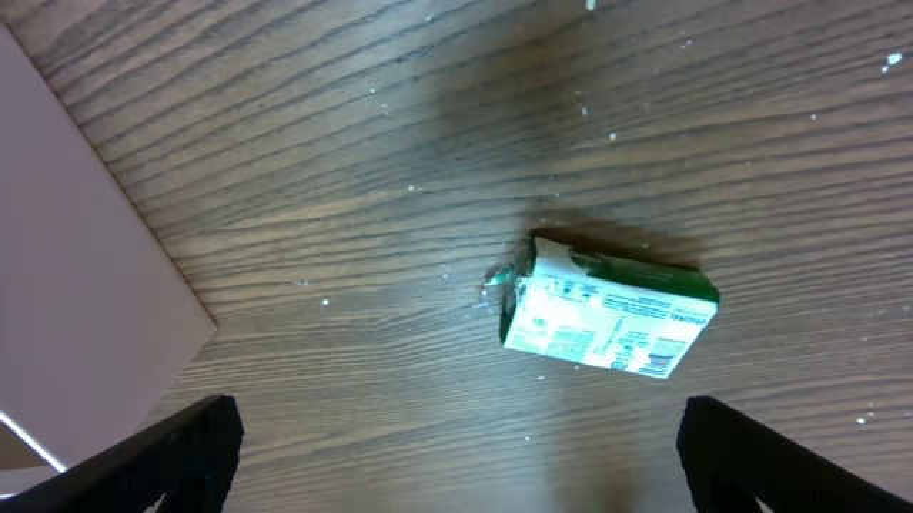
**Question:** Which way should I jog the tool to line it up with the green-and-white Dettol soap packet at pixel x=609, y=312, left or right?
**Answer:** Right.

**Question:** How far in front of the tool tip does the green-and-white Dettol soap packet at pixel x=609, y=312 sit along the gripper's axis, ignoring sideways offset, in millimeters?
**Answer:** 107 millimeters.

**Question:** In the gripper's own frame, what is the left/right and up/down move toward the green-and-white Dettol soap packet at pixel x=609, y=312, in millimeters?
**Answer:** Right: 70 millimeters, down: 39 millimeters.

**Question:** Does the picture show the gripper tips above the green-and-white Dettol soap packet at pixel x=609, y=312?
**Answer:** No.

